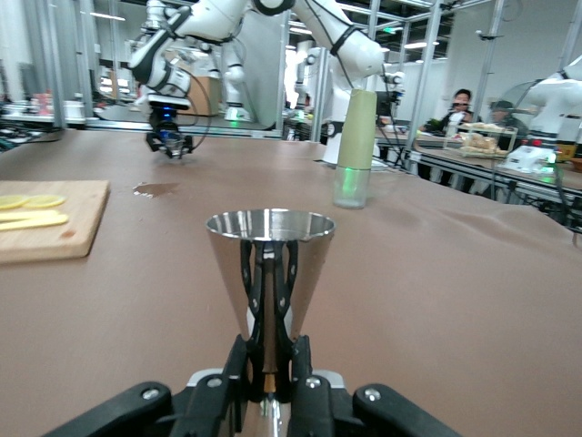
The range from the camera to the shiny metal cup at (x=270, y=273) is 0.113 m.
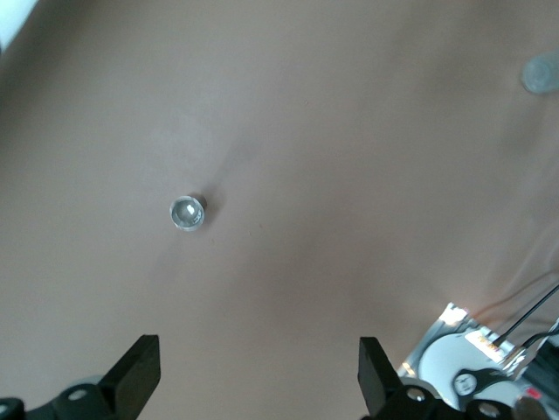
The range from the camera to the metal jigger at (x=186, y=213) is 0.595 m.
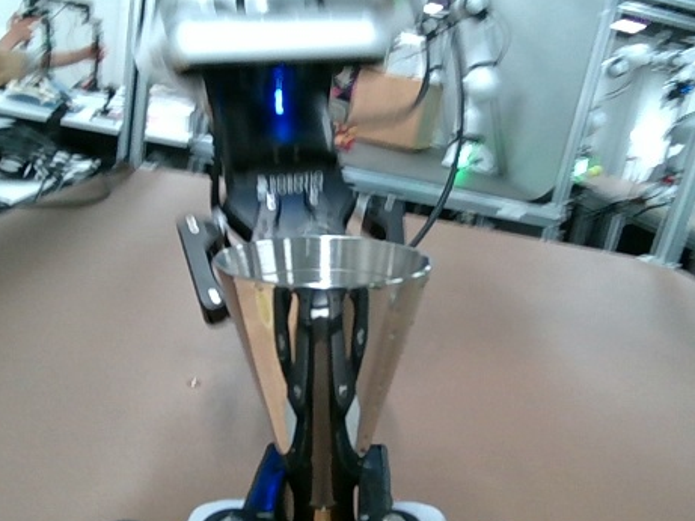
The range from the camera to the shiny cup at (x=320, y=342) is 0.110 m.
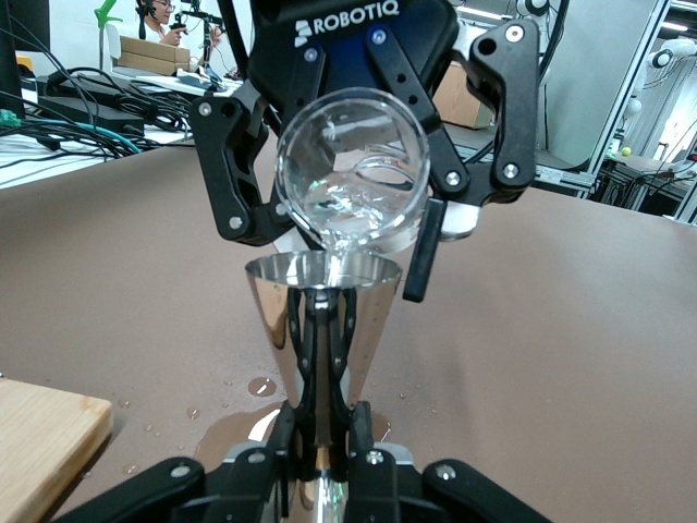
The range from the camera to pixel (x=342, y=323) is 0.114 m.
